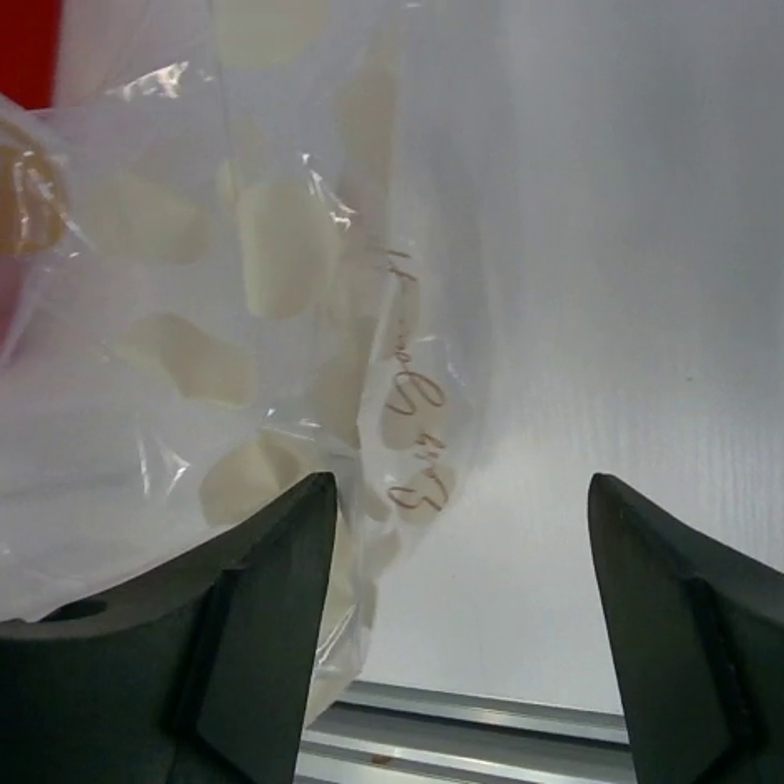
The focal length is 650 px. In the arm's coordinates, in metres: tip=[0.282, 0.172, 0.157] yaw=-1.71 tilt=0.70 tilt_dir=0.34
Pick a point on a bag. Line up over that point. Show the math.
Bag: pixel (213, 314)
Going straight down, the gripper lands at: (589, 367)
Offset right in the picture ≈ -0.190 m
Offset up in the picture ≈ 0.019 m
Picture right, in the arm's axes = (cos(yaw), sin(yaw)) = (cos(-1.71), sin(-1.71)) = (-0.139, -0.990)
Picture up, in the arm's axes = (-sin(yaw), cos(yaw)) = (0.990, -0.139)
Move = offset right · picture right + offset up · picture up = -0.190 · (-0.139, -0.990) + 0.019 · (0.990, -0.139) = (0.045, 0.185) m
Goal = tip + move = (0.282, 0.172) + (0.045, 0.185) = (0.327, 0.357) m
Length of the move = √(0.045² + 0.185²) = 0.190 m
Lined up already (within 0.02 m)? 0.190 ≥ 0.02, so no
